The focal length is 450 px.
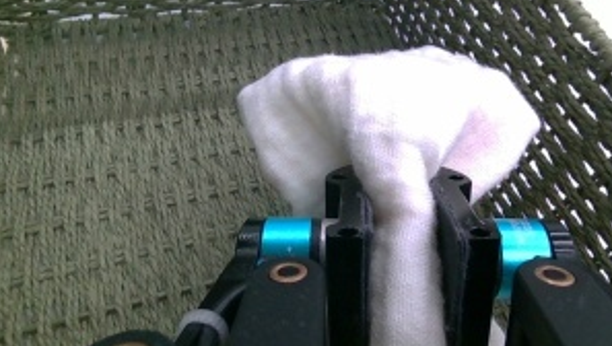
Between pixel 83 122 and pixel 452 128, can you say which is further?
pixel 83 122

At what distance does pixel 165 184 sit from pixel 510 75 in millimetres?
178

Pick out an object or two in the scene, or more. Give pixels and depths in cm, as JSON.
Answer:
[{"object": "cloth", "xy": [398, 110], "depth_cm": 10.5}]

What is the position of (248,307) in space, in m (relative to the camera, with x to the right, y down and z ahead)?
(-0.008, 0.019, 0.063)

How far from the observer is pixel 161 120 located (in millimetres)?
258

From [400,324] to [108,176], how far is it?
0.642ft

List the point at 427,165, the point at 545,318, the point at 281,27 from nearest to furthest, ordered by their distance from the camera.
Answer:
1. the point at 545,318
2. the point at 427,165
3. the point at 281,27

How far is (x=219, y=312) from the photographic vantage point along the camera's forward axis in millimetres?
71

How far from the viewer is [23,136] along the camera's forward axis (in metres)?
0.25

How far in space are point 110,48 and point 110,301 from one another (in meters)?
0.16

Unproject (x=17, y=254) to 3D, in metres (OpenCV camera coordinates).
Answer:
(-0.128, 0.037, 0.212)

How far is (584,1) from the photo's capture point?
0.38 m

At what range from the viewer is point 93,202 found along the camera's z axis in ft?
0.74

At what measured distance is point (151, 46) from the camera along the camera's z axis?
28.8 cm

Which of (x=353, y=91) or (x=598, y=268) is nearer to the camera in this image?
(x=353, y=91)

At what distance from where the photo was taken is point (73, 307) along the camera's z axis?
20.0cm

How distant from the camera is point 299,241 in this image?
0.277 feet

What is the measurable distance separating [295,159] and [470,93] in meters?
0.05
